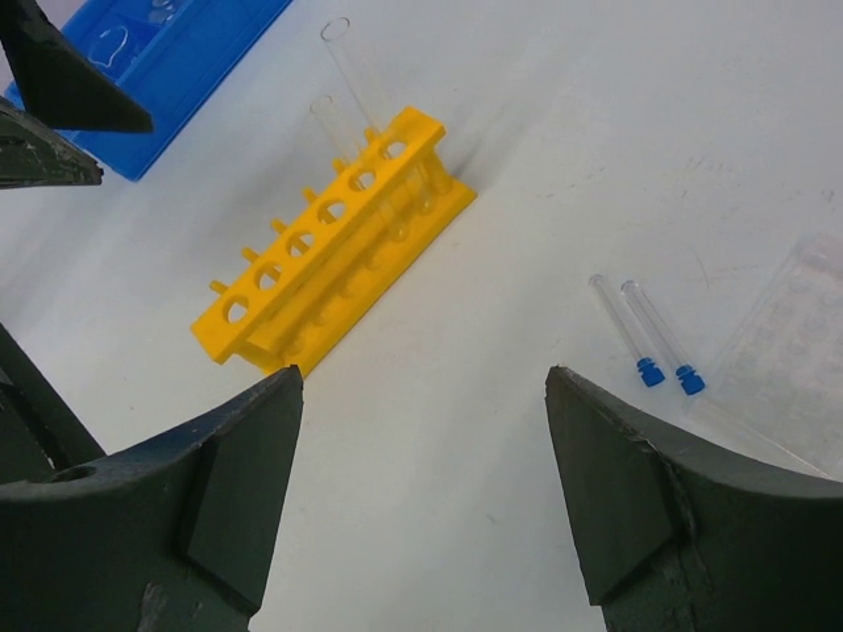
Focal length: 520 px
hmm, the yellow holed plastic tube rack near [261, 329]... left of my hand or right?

left

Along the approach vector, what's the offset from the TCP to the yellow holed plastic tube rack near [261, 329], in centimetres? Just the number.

15.7

